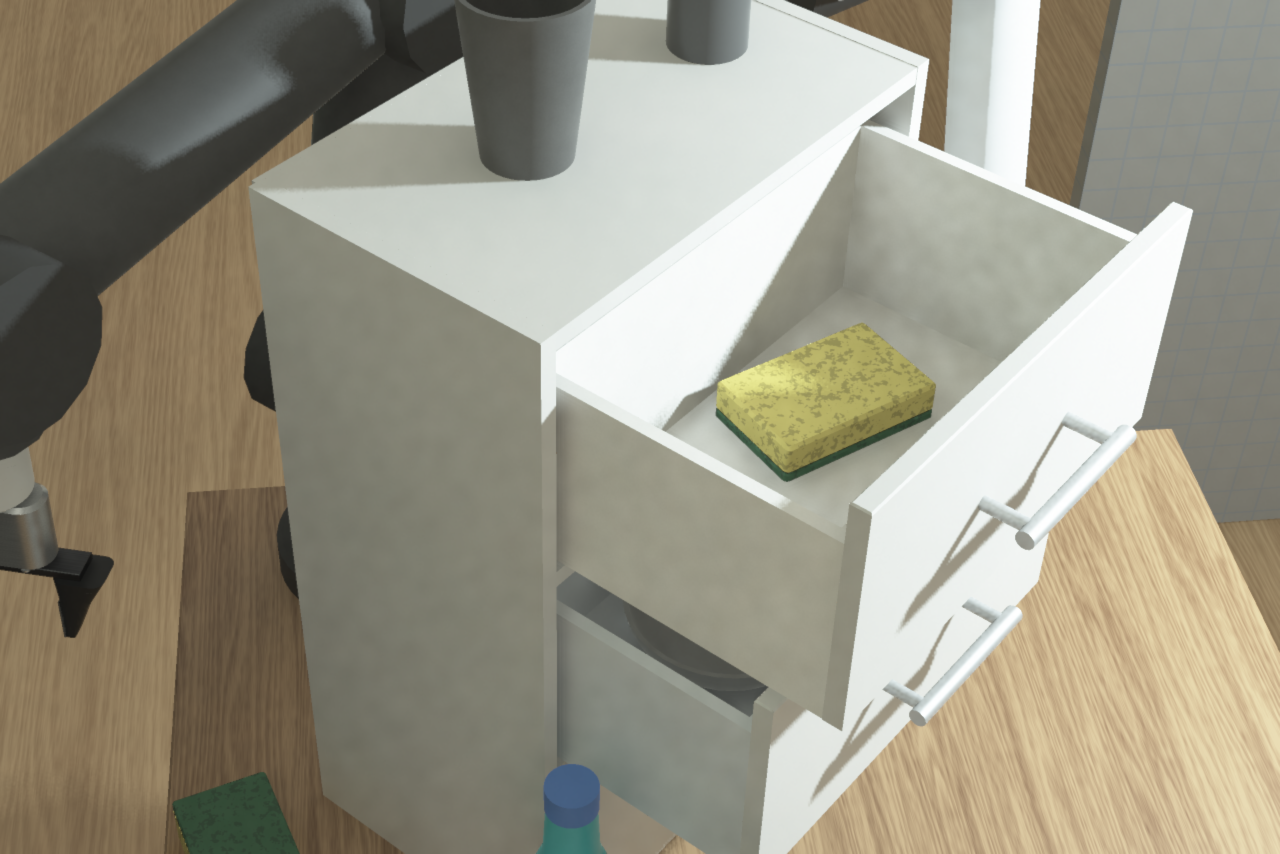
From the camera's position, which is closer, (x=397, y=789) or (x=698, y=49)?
(x=698, y=49)

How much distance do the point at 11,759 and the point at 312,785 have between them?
127.5 centimetres

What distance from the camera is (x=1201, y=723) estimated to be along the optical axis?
1426 millimetres

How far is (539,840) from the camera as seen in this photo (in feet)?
3.93

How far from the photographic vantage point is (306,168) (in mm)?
1050

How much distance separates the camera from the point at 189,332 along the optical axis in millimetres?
3138

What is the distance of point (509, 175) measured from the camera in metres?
1.05

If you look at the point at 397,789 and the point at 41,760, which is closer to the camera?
the point at 397,789

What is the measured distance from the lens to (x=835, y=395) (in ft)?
3.70

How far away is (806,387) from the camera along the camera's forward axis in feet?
3.71

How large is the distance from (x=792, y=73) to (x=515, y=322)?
271 mm

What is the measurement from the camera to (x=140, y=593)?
2.72 meters

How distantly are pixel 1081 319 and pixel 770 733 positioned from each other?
257 mm

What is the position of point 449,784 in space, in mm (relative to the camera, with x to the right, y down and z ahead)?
(-116, 218, 1234)

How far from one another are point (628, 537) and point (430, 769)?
300 mm

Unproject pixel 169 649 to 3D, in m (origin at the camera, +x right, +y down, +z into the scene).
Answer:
(-0.613, 0.290, 2.644)

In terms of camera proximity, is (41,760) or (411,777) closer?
(411,777)
